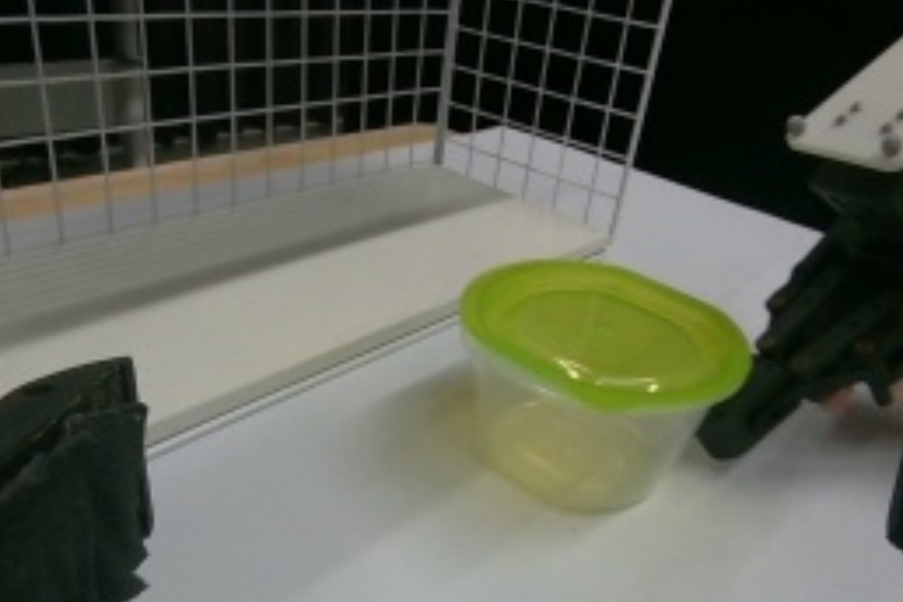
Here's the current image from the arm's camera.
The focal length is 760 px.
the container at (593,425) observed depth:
26 centimeters.
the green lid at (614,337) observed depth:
30 centimeters.
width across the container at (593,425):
9 centimeters.
